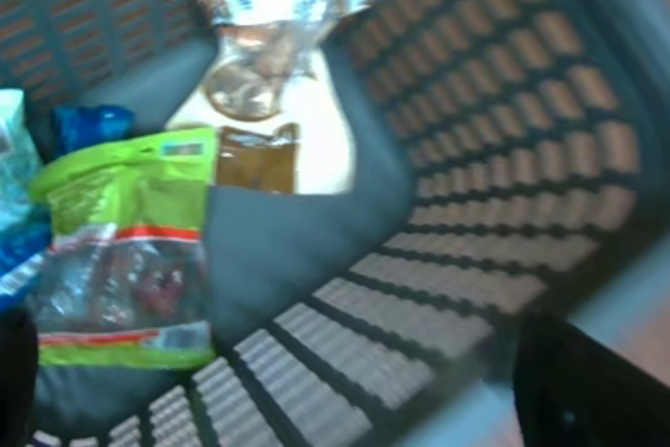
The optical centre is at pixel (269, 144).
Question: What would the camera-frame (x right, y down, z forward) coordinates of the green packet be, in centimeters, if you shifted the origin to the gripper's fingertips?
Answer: (-11.4, 8.8, 32.5)

